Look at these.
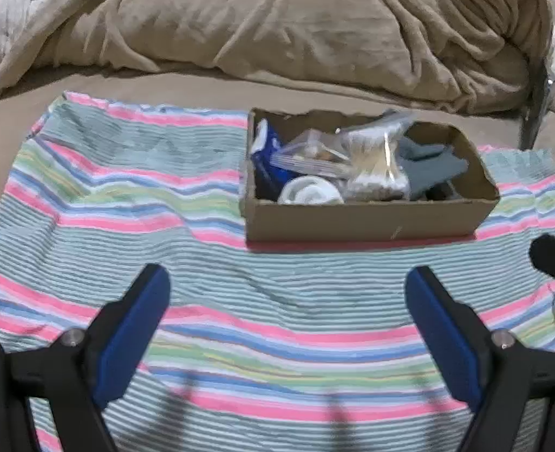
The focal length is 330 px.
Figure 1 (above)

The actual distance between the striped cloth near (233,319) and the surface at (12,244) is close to 227 millimeters.
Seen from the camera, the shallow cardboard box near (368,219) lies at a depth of 282 millimeters.
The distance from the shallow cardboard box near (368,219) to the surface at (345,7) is 376 millimeters.
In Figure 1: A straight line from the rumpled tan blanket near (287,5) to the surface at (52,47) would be 420 millimeters long.
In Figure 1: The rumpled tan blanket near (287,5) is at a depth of 439 millimeters.
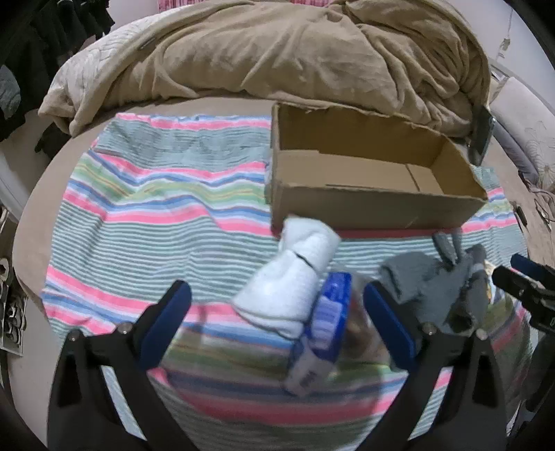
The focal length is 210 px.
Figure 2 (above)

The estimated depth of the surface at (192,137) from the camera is 267 millimeters.
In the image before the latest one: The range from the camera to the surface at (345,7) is 440 millimeters.
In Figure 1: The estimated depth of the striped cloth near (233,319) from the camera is 250 millimeters.
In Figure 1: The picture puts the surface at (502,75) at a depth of 510 millimeters.
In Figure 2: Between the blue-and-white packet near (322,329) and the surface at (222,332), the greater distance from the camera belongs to the surface at (222,332).
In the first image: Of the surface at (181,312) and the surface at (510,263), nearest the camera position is the surface at (181,312).
